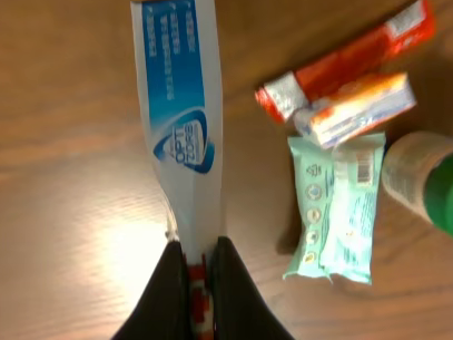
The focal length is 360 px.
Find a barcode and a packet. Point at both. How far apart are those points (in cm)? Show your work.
Barcode: at (410, 18), depth ~ 28.6 cm
Packet: at (337, 174), depth ~ 29.3 cm
Gap in the image plane ~ 13.7 cm
Depth gap = 29.3 - 28.6 = 0.7 cm
Distance = sqrt(gap in the image plane**2 + depth gap**2) = sqrt(13.7**2 + 0.7**2) = 13.7 cm
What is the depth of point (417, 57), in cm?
30.0
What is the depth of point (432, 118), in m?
0.31
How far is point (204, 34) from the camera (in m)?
0.08
